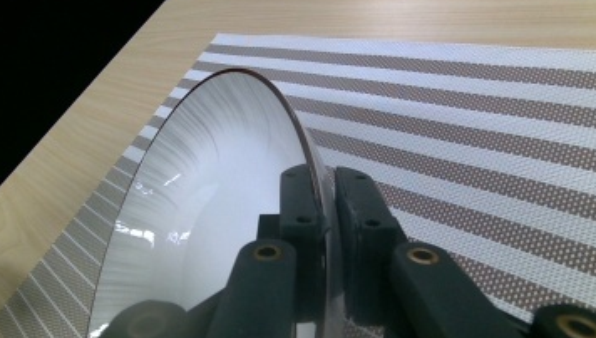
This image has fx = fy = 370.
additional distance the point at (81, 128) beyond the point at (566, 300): 9.2 inches.
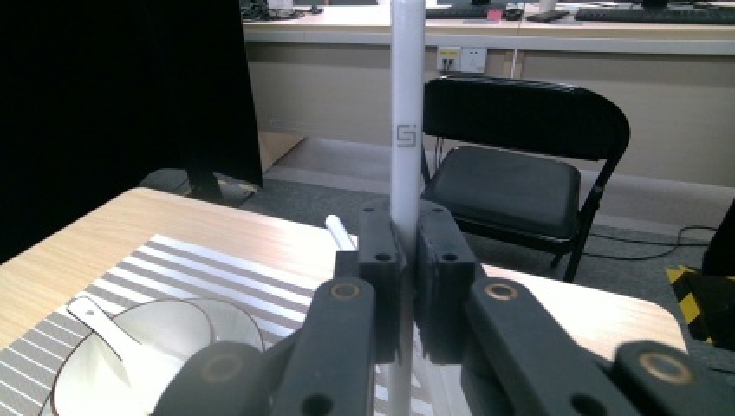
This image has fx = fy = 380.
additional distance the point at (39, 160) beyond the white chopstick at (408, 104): 46.7 inches.
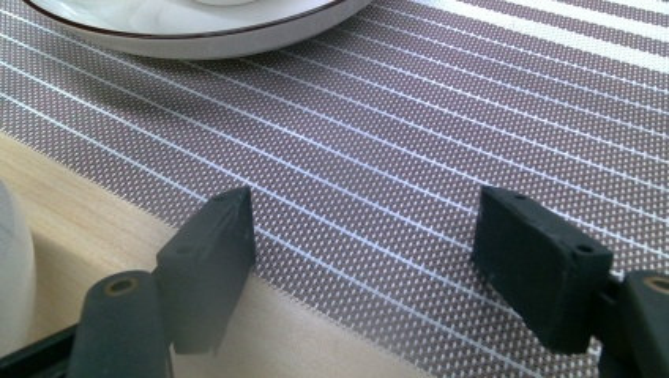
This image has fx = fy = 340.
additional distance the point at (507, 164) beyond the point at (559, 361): 1.5 inches.
